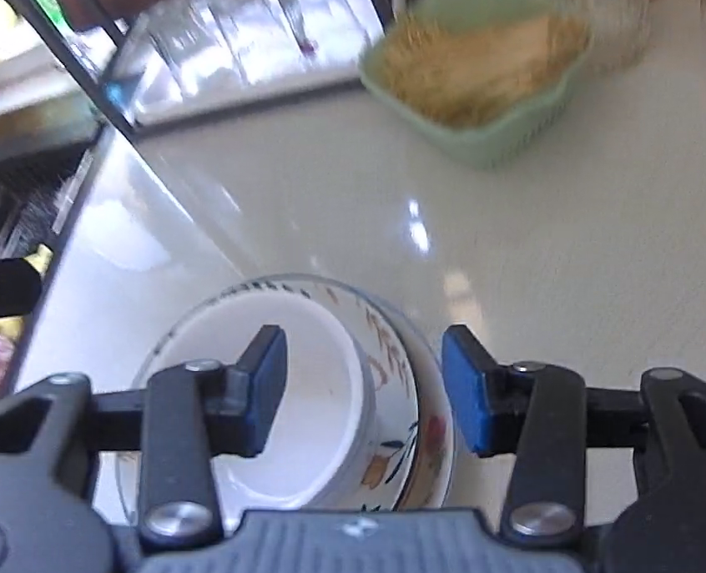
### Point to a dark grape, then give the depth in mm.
I don't see a dark grape.

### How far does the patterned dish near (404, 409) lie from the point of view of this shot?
Looks like 300mm.

